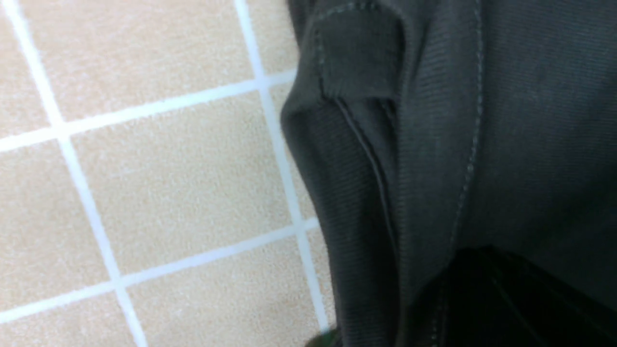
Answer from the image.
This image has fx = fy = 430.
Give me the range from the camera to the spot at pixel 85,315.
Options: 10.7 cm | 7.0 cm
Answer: 10.7 cm
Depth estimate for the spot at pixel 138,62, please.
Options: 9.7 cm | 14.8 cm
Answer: 9.7 cm
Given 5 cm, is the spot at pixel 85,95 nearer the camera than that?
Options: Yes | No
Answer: No
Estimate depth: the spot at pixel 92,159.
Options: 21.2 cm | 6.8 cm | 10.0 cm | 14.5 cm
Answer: 10.0 cm
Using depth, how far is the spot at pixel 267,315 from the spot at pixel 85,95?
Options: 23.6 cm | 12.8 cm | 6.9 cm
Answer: 6.9 cm
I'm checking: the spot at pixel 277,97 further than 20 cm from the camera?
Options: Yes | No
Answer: No
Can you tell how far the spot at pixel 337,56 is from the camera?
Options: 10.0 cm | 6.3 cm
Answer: 10.0 cm
